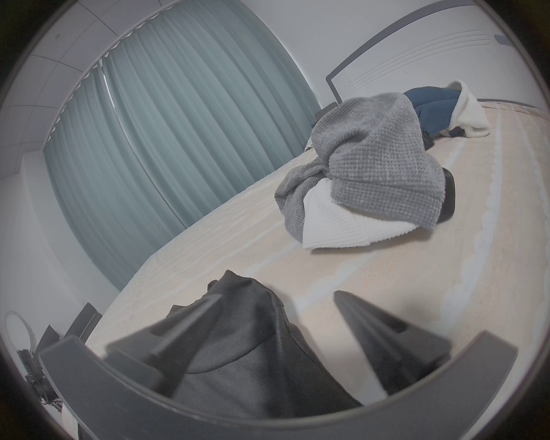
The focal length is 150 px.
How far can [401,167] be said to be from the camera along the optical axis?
77mm

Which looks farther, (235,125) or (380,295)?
(235,125)

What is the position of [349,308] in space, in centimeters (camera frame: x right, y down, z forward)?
(4.3, 5.2, 7.3)

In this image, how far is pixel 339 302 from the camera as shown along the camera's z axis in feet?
0.281

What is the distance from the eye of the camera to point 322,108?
1209 millimetres

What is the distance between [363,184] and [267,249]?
0.149 meters

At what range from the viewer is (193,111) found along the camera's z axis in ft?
3.311

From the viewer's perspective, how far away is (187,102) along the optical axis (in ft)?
3.163

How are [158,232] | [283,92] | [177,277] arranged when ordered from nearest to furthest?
[177,277] < [283,92] < [158,232]

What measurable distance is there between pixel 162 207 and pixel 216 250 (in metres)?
1.353

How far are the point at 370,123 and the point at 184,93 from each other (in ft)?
5.116

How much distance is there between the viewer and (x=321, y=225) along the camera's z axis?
13.5 centimetres

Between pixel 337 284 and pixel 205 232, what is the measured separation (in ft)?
1.683

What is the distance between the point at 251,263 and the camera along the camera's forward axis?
0.197m

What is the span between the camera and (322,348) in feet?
0.238

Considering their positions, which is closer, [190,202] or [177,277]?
[177,277]

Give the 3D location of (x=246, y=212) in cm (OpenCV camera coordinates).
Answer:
(-8.2, -1.9, 42.9)

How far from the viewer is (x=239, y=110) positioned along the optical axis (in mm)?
1101

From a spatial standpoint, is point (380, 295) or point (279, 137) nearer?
point (380, 295)

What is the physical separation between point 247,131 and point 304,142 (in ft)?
1.842

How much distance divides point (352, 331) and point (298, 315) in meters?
0.044

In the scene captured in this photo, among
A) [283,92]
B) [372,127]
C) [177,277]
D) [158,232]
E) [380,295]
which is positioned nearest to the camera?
[380,295]

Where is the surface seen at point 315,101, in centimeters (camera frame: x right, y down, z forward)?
(40.4, -115.4, 119.3)
